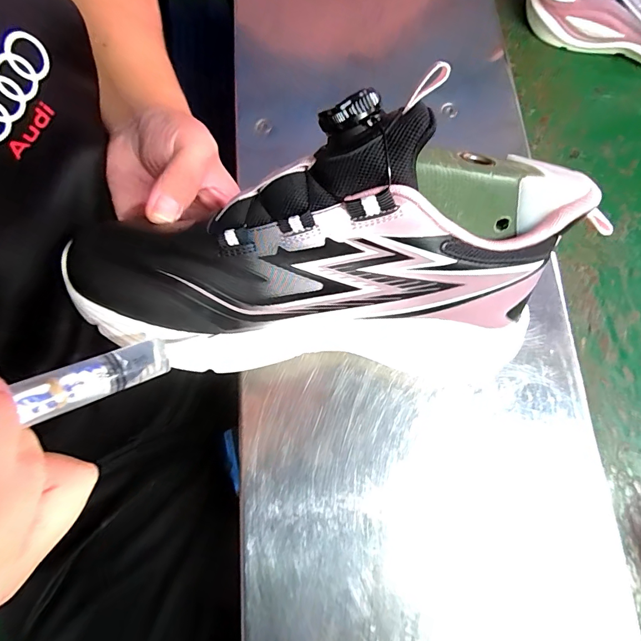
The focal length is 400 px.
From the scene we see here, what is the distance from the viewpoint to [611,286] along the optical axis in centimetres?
30.5

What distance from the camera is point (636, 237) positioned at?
310 mm

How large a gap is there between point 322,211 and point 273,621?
0.247 meters

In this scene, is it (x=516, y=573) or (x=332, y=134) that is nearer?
(x=332, y=134)

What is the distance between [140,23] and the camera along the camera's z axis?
0.271 meters

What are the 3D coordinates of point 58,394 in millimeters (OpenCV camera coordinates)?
(-98, 27, 159)

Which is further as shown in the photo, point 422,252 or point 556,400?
point 556,400

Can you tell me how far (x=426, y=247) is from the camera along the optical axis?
17.5 cm

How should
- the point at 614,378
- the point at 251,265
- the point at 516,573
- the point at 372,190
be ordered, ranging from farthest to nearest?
the point at 614,378
the point at 516,573
the point at 251,265
the point at 372,190

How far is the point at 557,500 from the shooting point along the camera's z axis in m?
0.262

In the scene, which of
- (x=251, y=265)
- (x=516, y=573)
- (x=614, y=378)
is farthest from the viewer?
(x=614, y=378)

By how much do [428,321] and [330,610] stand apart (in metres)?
0.189

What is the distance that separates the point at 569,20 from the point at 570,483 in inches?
14.96

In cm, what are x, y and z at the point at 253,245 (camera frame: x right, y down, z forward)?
(-3.0, -3.5, 18.1)

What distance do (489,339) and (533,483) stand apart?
0.389 feet

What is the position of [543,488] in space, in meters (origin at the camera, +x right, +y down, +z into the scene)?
(0.147, 0.109, 0.264)

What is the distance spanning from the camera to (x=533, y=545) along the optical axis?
0.852 ft

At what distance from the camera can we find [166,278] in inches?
7.49

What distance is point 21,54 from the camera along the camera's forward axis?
0.627ft

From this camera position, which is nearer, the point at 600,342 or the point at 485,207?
the point at 485,207

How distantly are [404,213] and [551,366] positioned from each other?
181 millimetres

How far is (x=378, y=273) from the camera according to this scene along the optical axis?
0.183 m

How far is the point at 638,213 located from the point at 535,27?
20.1cm
